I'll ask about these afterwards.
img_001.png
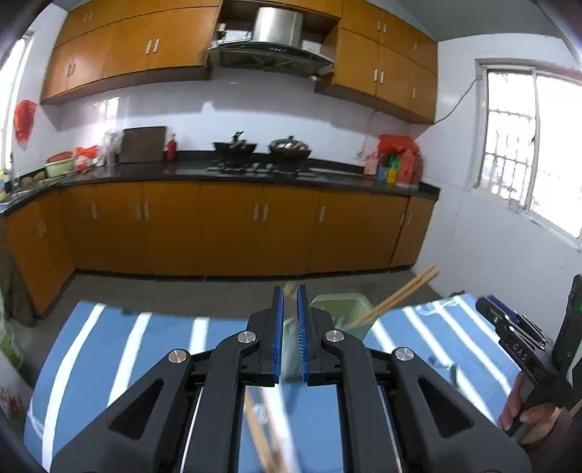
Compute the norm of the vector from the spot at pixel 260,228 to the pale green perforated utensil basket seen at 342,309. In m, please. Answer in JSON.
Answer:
{"value_m": 1.14}
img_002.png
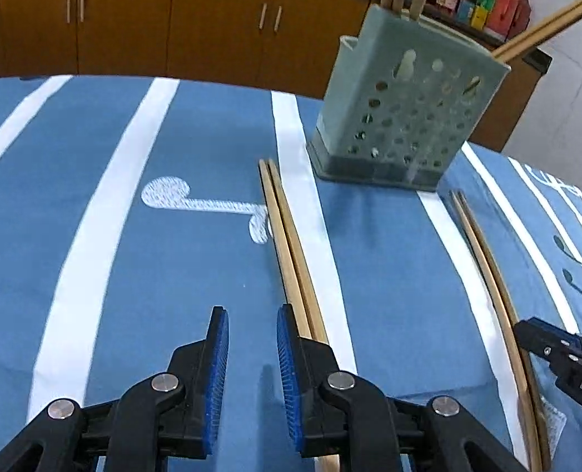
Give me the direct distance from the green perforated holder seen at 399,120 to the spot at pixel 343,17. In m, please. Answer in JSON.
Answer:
{"value_m": 1.20}
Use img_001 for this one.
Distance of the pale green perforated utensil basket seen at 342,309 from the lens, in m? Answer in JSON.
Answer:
{"value_m": 0.34}
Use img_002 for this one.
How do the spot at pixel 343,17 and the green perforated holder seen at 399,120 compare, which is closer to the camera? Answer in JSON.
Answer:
{"value": "green perforated holder seen at 399,120"}
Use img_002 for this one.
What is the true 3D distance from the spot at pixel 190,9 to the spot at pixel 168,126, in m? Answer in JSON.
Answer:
{"value_m": 1.09}
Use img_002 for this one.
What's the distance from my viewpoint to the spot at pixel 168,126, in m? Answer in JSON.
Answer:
{"value_m": 0.27}
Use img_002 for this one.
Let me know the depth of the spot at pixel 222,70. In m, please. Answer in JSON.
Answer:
{"value_m": 1.25}
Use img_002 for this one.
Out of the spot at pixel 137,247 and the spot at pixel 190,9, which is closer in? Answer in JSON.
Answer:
{"value": "spot at pixel 137,247"}
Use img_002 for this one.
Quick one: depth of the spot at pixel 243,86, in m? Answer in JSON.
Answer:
{"value_m": 1.32}
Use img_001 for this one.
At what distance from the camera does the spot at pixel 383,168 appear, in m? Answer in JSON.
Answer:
{"value_m": 1.91}
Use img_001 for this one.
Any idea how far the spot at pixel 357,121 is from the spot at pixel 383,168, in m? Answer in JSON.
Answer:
{"value_m": 0.50}
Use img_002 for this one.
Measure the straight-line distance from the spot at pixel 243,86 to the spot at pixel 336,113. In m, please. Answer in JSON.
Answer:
{"value_m": 1.21}
